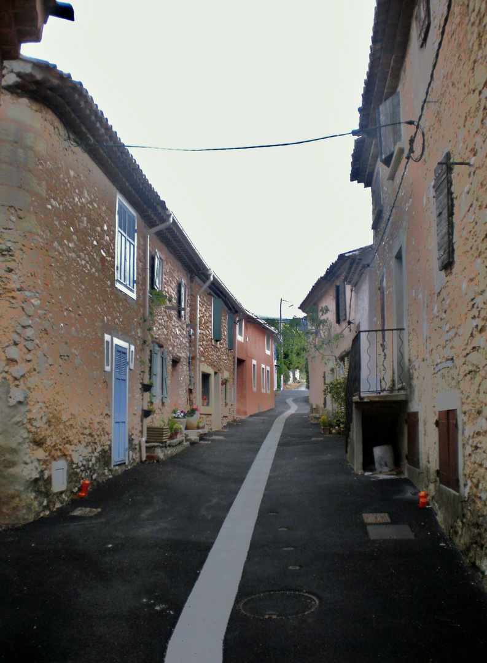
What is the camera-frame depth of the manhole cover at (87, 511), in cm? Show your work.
Edge pixels: (69, 514), (101, 508)
True size across the view ≈ 40.5 cm
Size in the image = sqrt((101 - 69)^2 + (514 - 508)^2) = 33 px
Focal length ≈ 580 px
Distance from the camera = focal length * true size / size in the image = 580 * 40.5 / 33 = 711.8 cm
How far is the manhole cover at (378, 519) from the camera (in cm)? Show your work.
Edge pixels: (362, 518), (389, 517)
True size across the view ≈ 29.3 cm
Size in the image = sqrt((389 - 362)^2 + (518 - 517)^2) = 27 px
Distance from the camera = focal length * true size / size in the image = 580 * 29.3 / 27 = 629.4 cm
